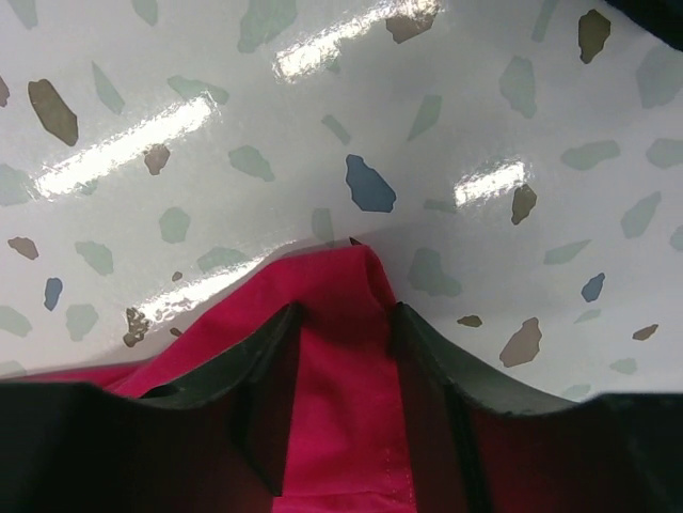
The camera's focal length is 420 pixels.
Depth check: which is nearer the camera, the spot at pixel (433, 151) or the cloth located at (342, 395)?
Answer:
Looks like the spot at pixel (433, 151).
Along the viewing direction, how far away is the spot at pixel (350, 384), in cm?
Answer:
15.4 centimetres or so.
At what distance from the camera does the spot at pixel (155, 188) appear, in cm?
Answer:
Roughly 14.1 centimetres from the viewpoint.
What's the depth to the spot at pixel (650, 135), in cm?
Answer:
Roughly 12.2 centimetres.
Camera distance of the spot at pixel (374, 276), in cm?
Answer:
The depth is 14.2 centimetres.
